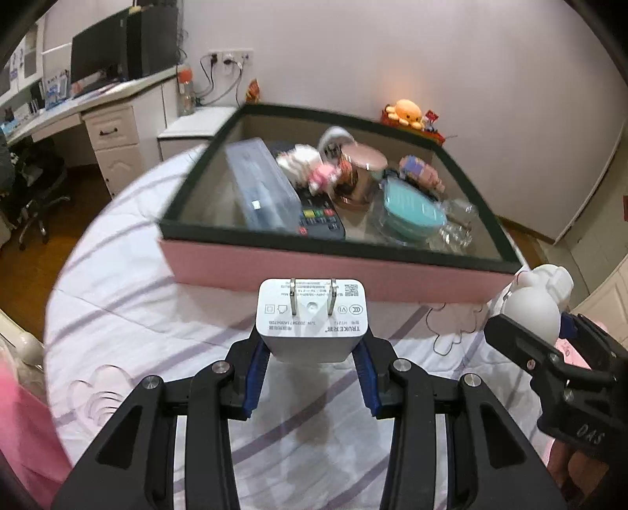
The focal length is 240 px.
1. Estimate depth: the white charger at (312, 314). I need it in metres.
0.083
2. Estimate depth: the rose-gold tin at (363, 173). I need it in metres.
0.201
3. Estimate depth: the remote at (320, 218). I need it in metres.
0.196
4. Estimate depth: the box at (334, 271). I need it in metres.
0.143
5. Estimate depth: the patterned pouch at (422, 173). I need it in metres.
0.248
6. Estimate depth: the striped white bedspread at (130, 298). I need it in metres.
0.139
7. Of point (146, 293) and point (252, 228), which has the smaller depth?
point (252, 228)
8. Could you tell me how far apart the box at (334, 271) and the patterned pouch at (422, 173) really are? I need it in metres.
0.191
